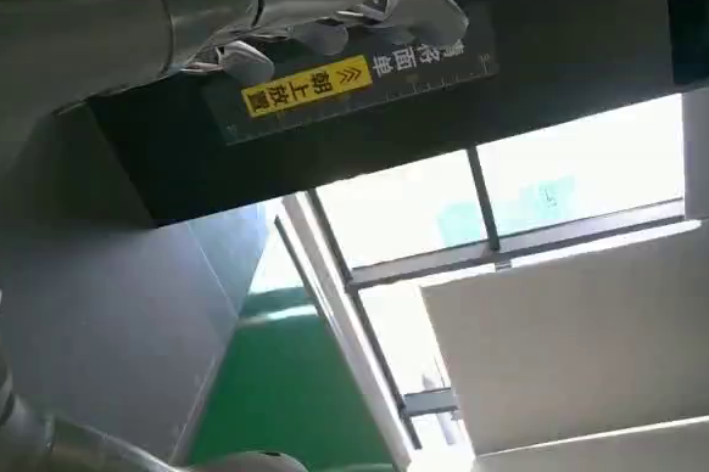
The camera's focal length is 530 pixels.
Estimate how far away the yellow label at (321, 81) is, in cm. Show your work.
Physical size ≈ 8.6 cm
Endpoints: (246, 104), (369, 68)
Size in the image = √((369 - 246)² + (104 - 68)²) = 128 px
Distance from the camera = focal length × physical size / size in the image = 530 × 8.6 / 128 = 35.6 cm
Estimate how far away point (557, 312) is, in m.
2.400
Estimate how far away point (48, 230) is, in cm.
30.5
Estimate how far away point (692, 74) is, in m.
0.324
